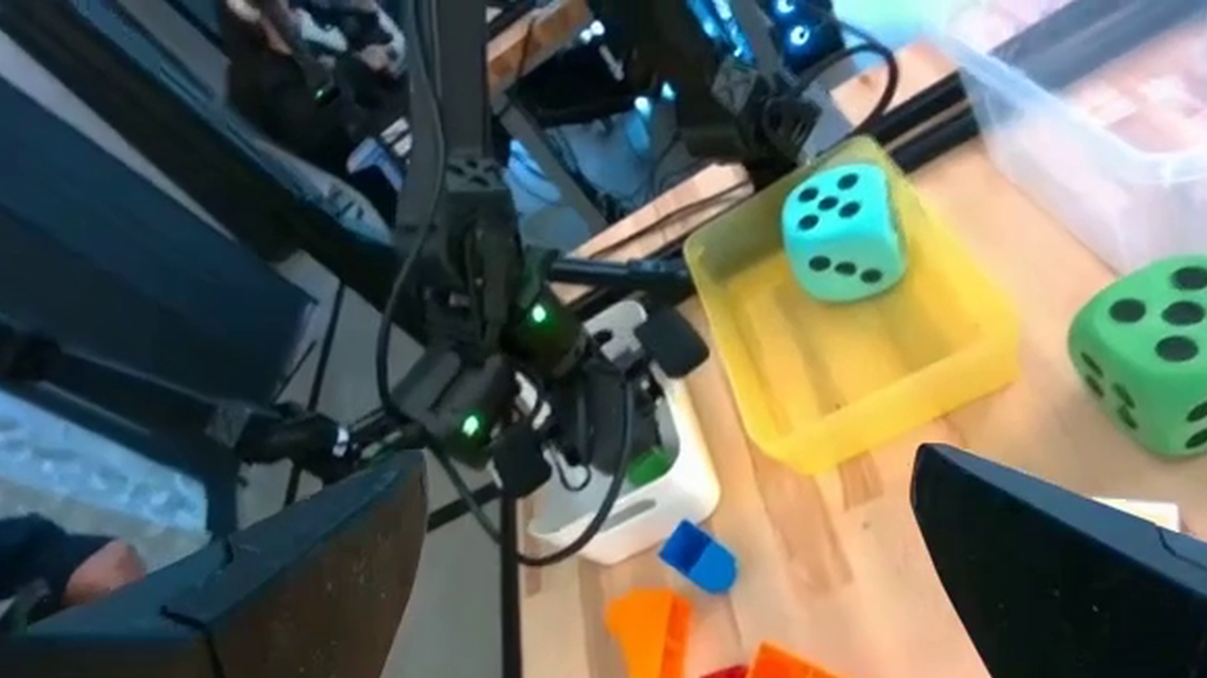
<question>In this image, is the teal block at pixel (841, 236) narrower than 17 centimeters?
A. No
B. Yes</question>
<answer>B</answer>
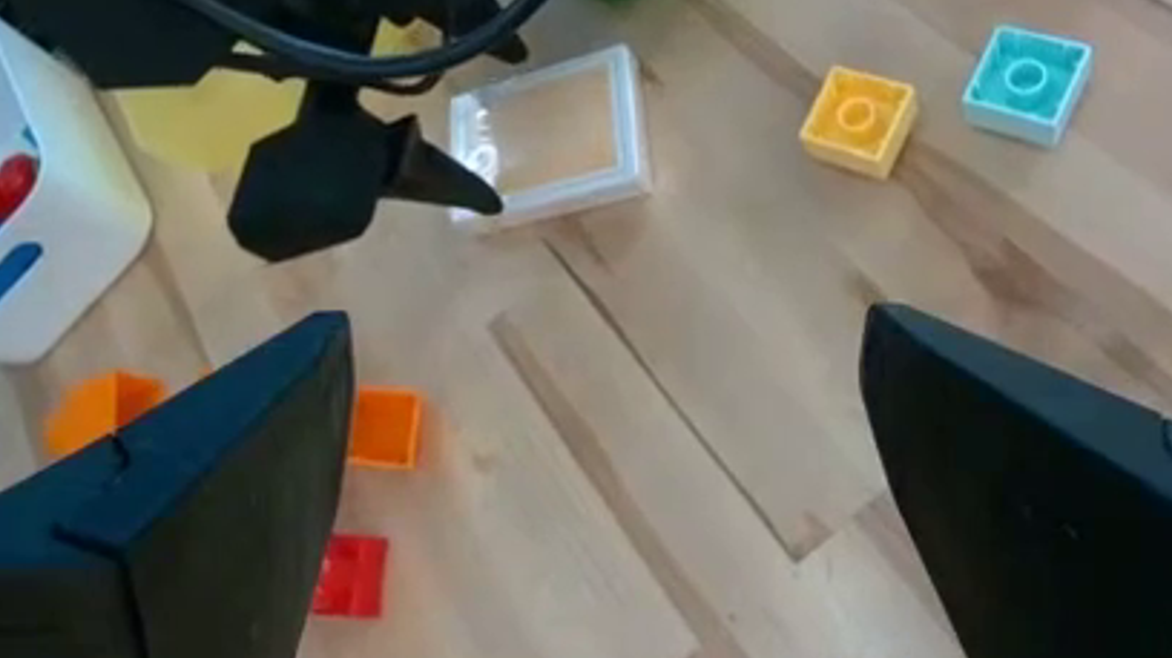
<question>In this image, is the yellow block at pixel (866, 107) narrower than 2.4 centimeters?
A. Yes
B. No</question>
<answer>B</answer>
